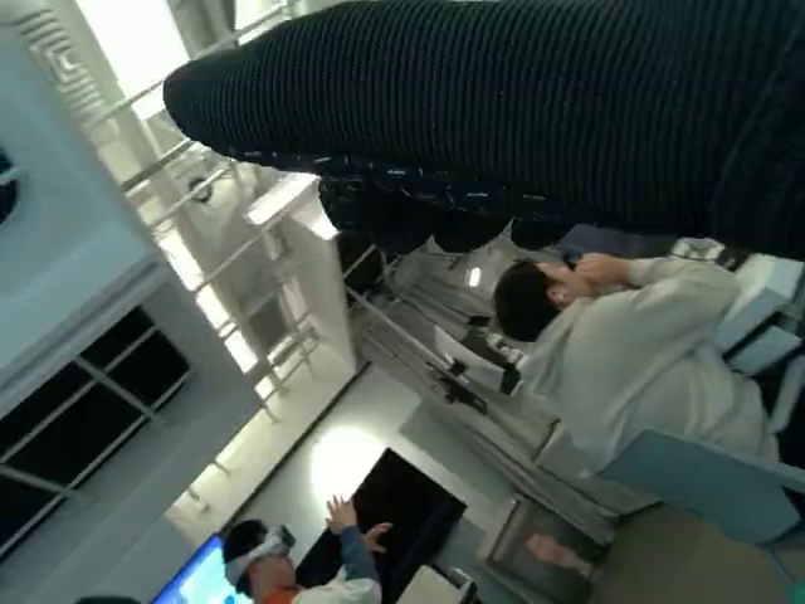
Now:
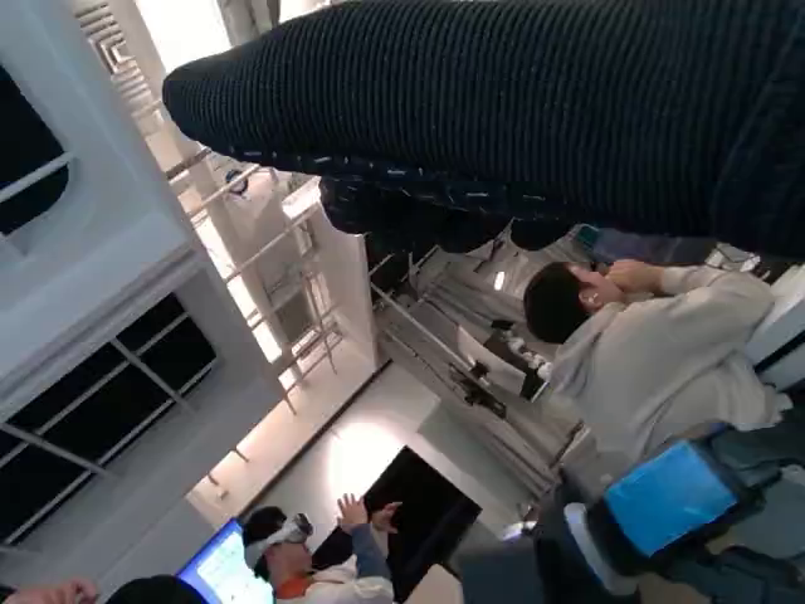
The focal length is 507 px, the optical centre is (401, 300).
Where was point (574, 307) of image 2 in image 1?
[543, 304]
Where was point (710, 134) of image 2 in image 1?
on the gripper
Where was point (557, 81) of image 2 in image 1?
on the gripper
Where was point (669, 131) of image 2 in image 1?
on the gripper
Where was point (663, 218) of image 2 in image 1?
on the gripper
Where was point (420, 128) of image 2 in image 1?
on the gripper
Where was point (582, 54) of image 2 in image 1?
on the gripper
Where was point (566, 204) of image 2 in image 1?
on the gripper
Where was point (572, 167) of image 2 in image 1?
on the gripper
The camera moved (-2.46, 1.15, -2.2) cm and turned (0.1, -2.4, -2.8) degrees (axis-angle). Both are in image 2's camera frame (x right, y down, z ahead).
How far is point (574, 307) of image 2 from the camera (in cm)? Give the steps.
In image 1: (543, 304)
Lens distortion: small
Corrected for the turn = (543, 304) rotated by (-0.1, 2.4, 2.8) degrees = (566, 312)
Disparity in x = 566 - 574 = -8 px, too small to triangulate
Estimated depth ~ 125.7 cm
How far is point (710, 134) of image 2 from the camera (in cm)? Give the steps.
In image 1: it moves with the camera, so can't triangulate
Estimated depth ~ 5.2 cm
